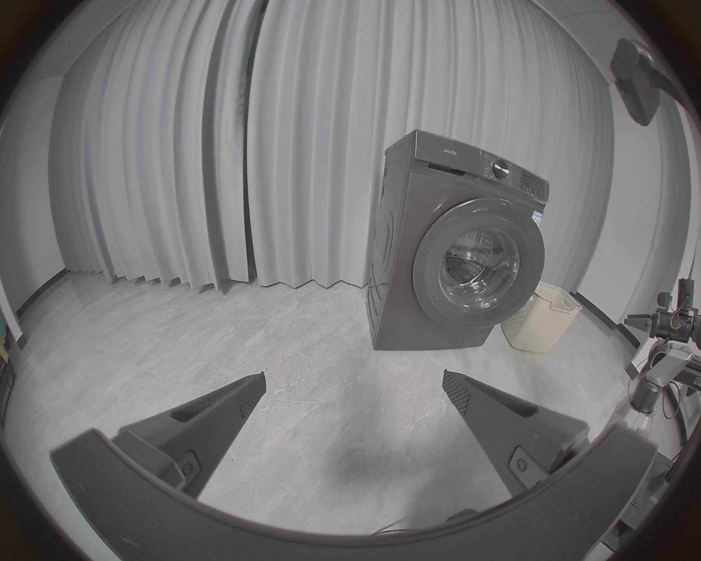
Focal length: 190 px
How do the point at (345, 347) and the point at (179, 288) compare, which is closer to the camera? Reply in plain English.

The point at (345, 347).

What depth does the camera see the point at (419, 174) at (centimeters)? Roughly is fine. Reply in plain English.

I'd estimate 47 cm.

What's the distance to the point at (408, 111) from the camera position (centimeters)? Roughly is fine. Reply in plain English.

Maybe 75 cm.

